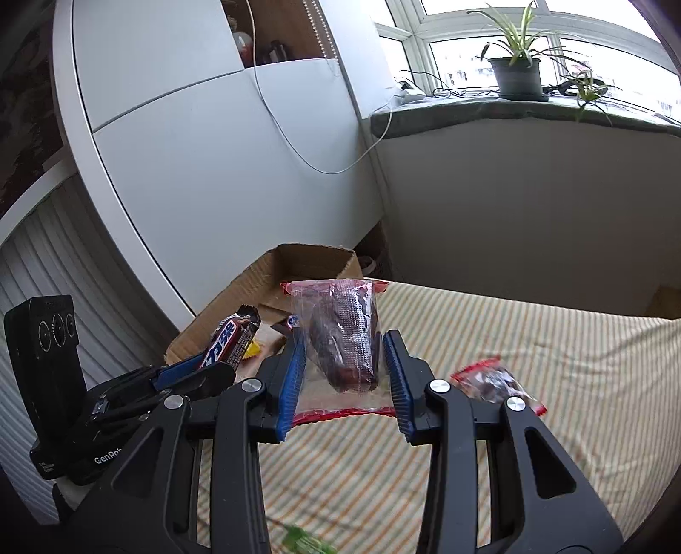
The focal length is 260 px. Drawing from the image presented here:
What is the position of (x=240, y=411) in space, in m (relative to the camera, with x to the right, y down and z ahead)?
(-0.029, 0.041, 0.063)

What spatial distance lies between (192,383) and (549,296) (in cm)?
85.0

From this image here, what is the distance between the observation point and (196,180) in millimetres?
368

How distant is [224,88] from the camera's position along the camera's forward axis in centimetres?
35.9

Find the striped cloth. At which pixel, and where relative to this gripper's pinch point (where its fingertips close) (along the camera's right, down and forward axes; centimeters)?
(553, 349), offset (21.7, 4.6, 6.6)

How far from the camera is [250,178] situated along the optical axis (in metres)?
0.45

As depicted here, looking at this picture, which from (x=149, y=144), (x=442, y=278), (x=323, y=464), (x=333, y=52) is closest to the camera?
(x=323, y=464)

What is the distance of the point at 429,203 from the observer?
70.2cm

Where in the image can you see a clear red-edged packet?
(340, 333)

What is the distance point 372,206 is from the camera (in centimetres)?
77.3

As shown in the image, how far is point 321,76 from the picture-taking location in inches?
20.88

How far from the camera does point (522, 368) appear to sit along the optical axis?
0.20m

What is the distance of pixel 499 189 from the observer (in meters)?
0.55

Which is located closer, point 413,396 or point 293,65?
point 413,396

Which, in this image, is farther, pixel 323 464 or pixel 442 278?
pixel 442 278

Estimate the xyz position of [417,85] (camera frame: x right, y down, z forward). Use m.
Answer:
(0.347, -0.839, 0.946)

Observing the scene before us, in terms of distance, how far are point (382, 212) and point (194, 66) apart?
2.220ft

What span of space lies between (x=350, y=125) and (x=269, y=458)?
2.399 ft

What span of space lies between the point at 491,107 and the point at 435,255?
1.600ft
